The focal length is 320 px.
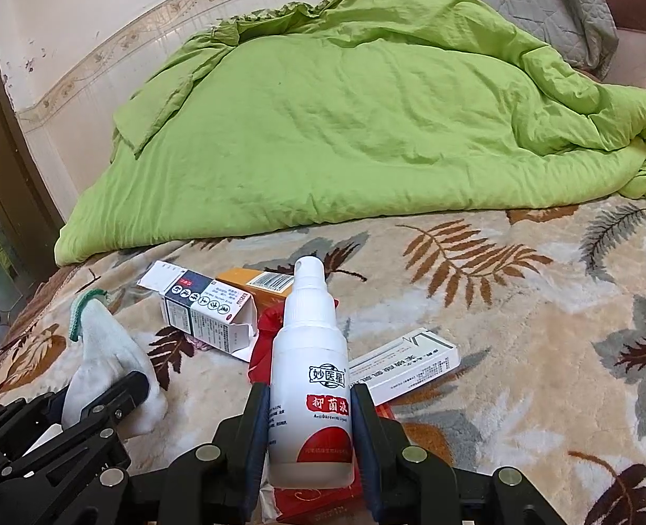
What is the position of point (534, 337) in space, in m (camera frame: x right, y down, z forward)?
(0.144, 0.045, 0.180)

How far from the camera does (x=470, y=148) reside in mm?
405

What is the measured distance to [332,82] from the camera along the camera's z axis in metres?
0.47

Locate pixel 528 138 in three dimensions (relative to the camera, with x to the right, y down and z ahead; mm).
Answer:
(315, -203, 400)

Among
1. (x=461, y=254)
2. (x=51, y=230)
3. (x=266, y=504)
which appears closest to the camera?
(x=266, y=504)

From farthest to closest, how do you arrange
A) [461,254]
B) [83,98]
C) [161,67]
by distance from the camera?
1. [83,98]
2. [161,67]
3. [461,254]

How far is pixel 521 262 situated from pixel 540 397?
0.13 metres

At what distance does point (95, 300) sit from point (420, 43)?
61.4 centimetres

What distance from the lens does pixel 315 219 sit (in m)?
0.41

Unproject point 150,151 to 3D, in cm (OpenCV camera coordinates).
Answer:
(-29.5, -20.5, 48.5)

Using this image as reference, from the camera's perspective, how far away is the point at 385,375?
16.9 centimetres

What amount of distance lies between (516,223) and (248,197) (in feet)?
1.11

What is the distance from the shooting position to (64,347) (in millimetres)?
318

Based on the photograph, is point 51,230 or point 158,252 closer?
point 158,252

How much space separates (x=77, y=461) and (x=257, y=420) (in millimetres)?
84

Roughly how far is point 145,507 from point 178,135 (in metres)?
0.54

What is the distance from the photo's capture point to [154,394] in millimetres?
166

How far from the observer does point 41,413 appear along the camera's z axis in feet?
0.39

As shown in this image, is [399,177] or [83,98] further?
[83,98]

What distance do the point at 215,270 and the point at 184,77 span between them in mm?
391

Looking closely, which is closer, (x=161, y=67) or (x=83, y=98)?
(x=161, y=67)

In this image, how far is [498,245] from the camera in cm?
29.0

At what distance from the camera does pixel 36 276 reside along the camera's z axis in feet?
2.48
